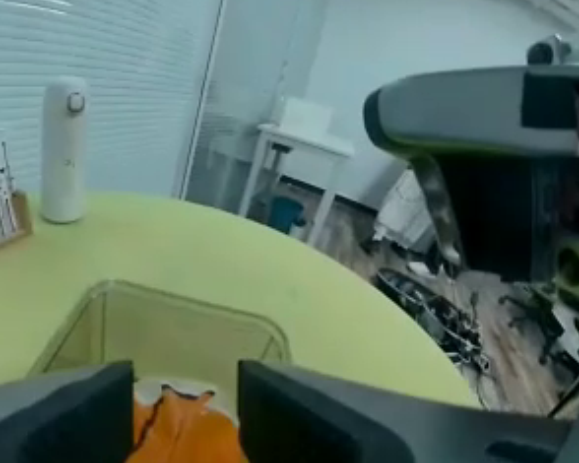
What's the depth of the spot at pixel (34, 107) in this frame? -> The camera is 0.39 meters from the spot at pixel (34, 107).
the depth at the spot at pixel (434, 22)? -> It's roughly 2.59 meters from the lens.
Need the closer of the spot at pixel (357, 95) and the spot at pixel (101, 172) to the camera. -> Going with the spot at pixel (101, 172).
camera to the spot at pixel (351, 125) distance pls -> Its depth is about 2.99 meters.
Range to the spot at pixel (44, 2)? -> Looks like 0.31 meters.
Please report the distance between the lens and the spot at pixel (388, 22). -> About 2.64 meters from the camera.
